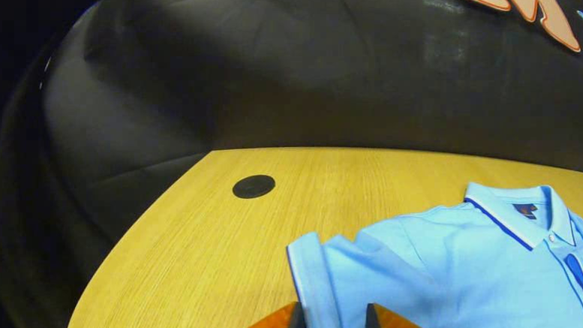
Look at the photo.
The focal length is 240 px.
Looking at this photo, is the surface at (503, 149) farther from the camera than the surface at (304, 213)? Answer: yes
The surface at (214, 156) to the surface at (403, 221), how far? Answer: 0.313 m
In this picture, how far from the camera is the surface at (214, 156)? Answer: 0.392 m
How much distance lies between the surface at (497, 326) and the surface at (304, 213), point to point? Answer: 0.200 m
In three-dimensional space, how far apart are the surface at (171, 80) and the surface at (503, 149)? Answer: 0.589 m
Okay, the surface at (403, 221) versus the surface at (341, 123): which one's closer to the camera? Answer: the surface at (403, 221)
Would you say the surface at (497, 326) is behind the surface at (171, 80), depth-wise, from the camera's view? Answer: no
